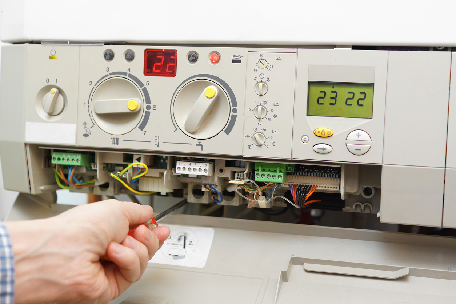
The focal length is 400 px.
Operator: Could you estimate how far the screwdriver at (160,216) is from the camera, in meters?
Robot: 0.348 meters
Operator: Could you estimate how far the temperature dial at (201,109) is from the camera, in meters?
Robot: 0.317 meters
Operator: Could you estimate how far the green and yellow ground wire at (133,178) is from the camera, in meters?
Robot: 0.349 meters
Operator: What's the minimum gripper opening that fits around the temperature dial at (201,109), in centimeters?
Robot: 4.9 centimeters
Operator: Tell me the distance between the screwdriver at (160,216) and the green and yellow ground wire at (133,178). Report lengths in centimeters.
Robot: 4.1 centimeters
